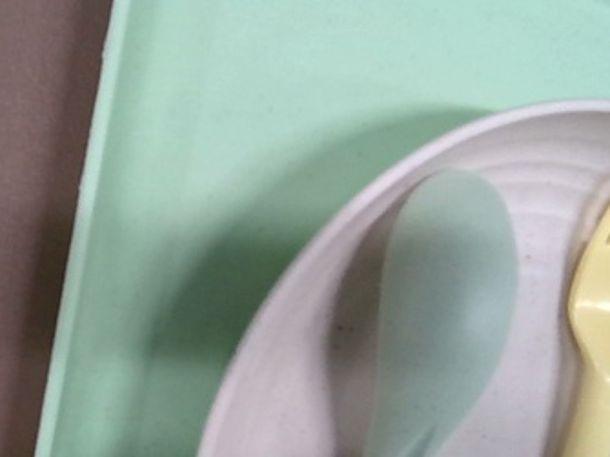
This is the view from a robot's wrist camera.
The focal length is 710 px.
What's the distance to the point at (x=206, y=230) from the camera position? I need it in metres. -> 0.157m
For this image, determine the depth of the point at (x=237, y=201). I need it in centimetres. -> 16.0cm
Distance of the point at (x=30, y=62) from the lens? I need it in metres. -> 0.142m
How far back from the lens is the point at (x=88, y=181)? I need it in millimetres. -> 136mm
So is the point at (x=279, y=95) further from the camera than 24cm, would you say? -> no
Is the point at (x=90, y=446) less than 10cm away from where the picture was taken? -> no
